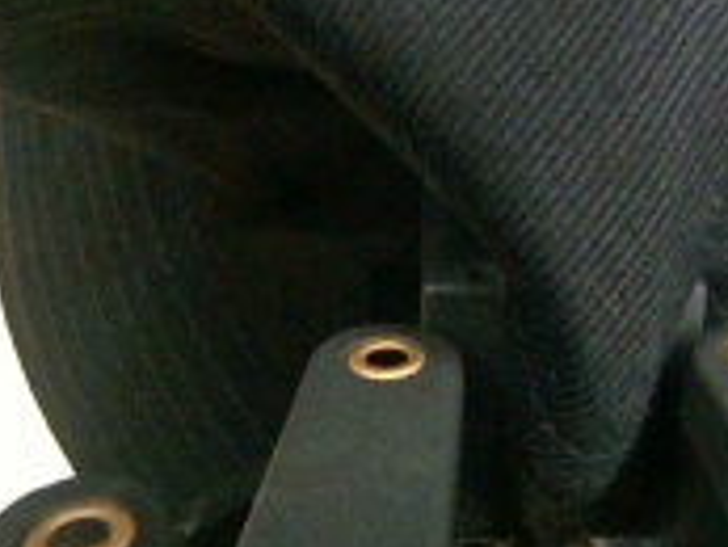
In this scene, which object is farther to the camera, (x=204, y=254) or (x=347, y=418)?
(x=204, y=254)

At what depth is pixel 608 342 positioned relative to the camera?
73 mm

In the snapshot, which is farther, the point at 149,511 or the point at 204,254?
the point at 204,254

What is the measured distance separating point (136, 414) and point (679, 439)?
0.095 meters

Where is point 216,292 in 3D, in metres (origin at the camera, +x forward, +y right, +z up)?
(0.152, -0.024, -0.003)

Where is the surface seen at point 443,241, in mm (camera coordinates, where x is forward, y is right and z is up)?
(86, 8, 3)

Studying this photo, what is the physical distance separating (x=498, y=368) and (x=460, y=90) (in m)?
0.027

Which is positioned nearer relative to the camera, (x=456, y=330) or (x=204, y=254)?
(x=456, y=330)

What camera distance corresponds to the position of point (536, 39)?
69 millimetres

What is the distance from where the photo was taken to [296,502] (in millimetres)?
63

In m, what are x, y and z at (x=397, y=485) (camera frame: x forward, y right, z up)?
(0.064, 0.002, -0.014)

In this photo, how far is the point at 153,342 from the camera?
0.502ft

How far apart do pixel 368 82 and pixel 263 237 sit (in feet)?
0.266

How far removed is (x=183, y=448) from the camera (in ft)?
0.491

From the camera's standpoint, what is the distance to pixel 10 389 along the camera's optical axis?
0.438 m

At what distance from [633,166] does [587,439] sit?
0.024m

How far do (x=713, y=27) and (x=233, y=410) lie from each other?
0.101 meters

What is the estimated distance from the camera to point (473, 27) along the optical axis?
0.070m

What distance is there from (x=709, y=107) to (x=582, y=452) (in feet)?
0.101

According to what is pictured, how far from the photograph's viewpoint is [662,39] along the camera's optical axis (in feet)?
0.225

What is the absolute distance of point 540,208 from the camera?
0.071m
